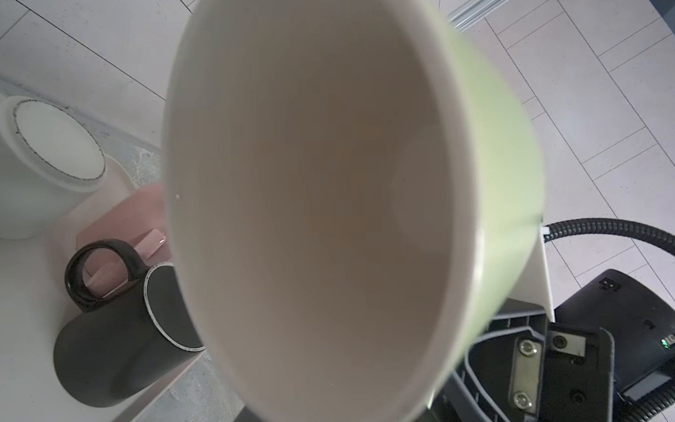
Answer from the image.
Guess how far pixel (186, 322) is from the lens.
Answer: 26.1 cm
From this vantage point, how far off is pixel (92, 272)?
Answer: 28.1 cm
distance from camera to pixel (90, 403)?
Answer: 24.7 cm
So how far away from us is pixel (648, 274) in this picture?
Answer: 60.6 cm
